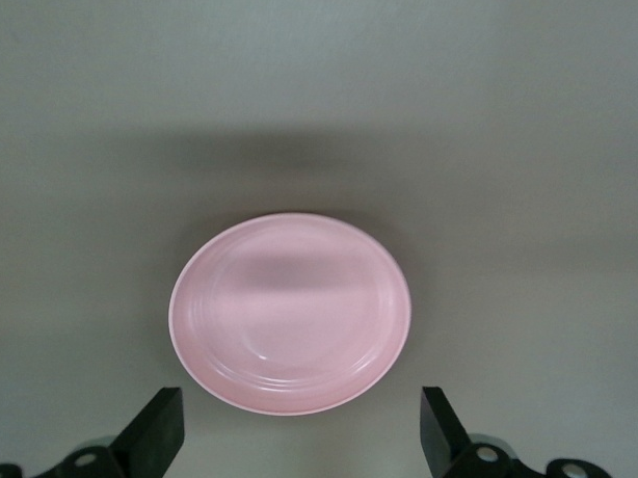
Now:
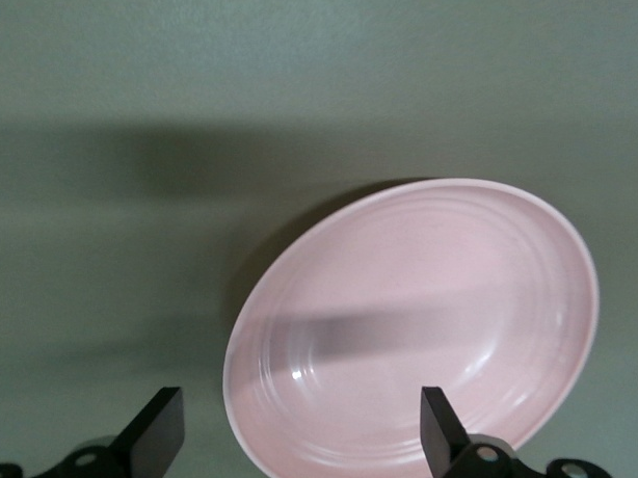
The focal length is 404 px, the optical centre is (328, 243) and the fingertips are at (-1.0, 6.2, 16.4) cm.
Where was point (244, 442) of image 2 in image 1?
[178, 349]
